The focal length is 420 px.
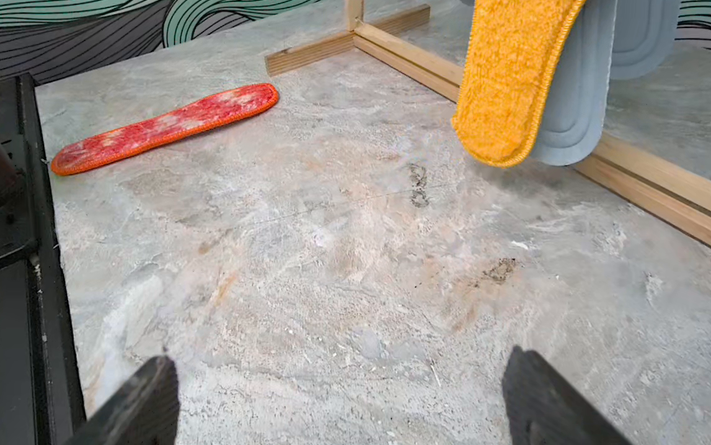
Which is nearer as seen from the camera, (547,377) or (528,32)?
(547,377)

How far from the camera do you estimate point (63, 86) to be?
22.12 inches

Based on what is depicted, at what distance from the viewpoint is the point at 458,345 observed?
0.266 m

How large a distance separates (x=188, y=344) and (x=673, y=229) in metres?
0.351

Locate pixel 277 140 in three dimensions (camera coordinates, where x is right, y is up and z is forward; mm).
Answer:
(-83, 83, 435)

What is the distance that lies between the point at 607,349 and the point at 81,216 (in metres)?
0.410

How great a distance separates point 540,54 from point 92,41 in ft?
2.192

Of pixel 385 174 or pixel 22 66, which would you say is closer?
pixel 385 174

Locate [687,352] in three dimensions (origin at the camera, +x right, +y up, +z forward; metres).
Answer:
(0.189, -0.067, 0.260)

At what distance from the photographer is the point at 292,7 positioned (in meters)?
0.778

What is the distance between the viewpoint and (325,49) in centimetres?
57.5

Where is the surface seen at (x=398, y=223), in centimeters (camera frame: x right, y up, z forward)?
(3.4, 0.1, 34.1)

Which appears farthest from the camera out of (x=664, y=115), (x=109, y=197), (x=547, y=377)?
(x=664, y=115)

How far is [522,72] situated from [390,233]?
145 millimetres

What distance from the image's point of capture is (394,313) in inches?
11.16

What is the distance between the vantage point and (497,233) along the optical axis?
32.9cm

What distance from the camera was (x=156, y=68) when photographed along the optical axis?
0.596 metres

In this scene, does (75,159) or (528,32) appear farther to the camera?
(75,159)

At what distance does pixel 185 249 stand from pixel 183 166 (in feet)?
0.369

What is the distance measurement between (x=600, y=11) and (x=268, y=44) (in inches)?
19.43

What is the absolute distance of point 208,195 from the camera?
0.374 meters

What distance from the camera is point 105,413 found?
0.269ft

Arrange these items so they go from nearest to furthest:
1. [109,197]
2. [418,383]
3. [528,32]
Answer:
[418,383]
[528,32]
[109,197]
